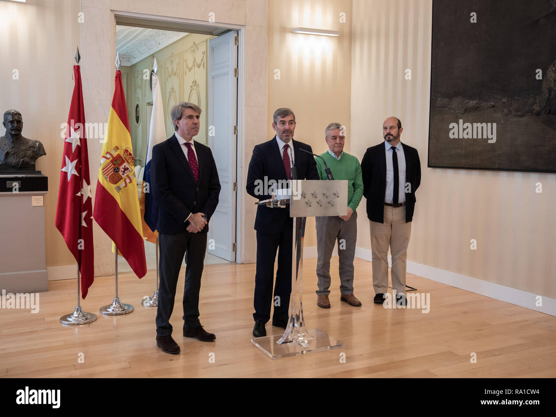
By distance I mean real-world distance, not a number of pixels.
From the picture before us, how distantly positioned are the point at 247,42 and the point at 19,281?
3877 mm

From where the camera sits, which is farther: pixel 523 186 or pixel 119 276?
pixel 119 276

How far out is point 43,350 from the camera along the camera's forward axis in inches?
149

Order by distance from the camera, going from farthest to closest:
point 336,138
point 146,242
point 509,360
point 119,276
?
1. point 146,242
2. point 119,276
3. point 336,138
4. point 509,360

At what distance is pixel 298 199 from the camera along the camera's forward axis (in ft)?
11.1

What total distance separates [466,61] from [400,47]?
1174mm

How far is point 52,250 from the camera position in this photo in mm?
5968

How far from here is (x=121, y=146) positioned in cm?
467

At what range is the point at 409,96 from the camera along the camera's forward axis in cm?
641

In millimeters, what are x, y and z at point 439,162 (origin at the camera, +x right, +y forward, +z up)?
(1815, 5966, 521)

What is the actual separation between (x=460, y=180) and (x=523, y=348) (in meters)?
2.27

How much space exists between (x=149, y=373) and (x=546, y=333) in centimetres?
309

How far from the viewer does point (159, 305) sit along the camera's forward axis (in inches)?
150

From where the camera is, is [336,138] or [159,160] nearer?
[159,160]

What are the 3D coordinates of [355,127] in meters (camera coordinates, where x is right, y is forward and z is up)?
(1.09, 7.47, 1.14)

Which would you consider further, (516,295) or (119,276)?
(119,276)

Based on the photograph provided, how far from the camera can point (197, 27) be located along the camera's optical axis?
6.74 m

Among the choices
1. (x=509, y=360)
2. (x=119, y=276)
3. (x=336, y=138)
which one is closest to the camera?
(x=509, y=360)

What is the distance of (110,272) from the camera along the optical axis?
20.3 feet

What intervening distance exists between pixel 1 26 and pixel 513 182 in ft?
17.8

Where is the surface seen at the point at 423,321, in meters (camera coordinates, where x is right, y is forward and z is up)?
(1.25, 4.56, -0.97)

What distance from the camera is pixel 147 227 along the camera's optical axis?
5.13m

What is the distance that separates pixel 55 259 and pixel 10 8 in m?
2.73
